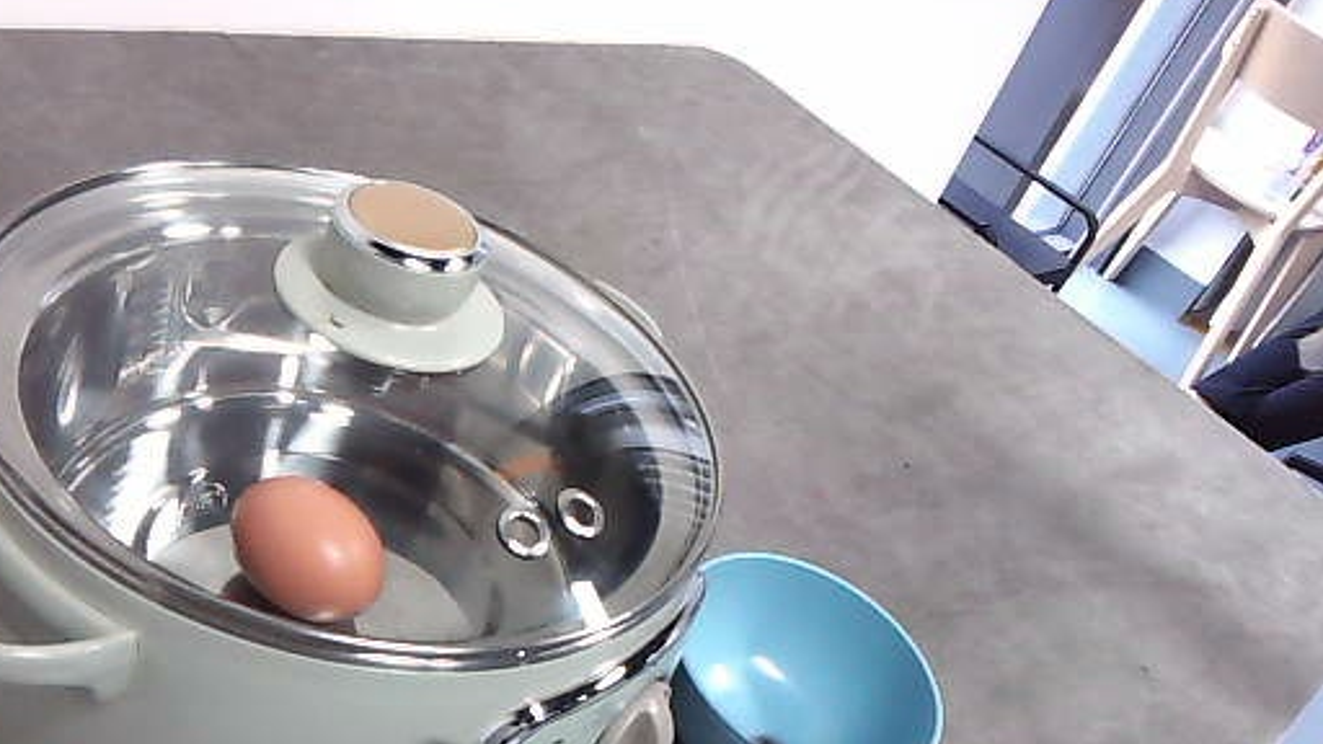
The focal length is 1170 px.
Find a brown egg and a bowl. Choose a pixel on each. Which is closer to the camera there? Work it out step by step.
Brown egg: pixel (313, 554), depth ≈ 39.6 cm
Bowl: pixel (797, 662), depth ≈ 51.9 cm
Depths: 39.6 < 51.9
Closer: brown egg
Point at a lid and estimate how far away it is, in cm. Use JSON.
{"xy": [177, 334], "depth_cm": 41.5}
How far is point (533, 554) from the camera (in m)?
0.452
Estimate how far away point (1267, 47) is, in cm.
220.6
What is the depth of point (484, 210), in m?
0.767
